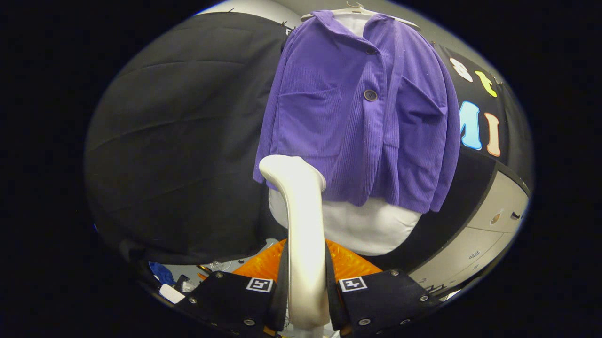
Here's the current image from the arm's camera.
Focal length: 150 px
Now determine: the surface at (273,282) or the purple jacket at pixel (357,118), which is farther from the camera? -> the purple jacket at pixel (357,118)
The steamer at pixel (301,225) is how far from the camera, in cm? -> around 11.8 cm
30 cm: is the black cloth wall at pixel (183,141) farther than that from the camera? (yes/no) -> yes
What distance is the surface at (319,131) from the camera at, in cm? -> around 25.3 cm
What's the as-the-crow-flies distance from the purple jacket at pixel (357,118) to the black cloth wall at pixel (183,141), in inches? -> around 26.7 in
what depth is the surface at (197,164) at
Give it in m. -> around 0.589 m
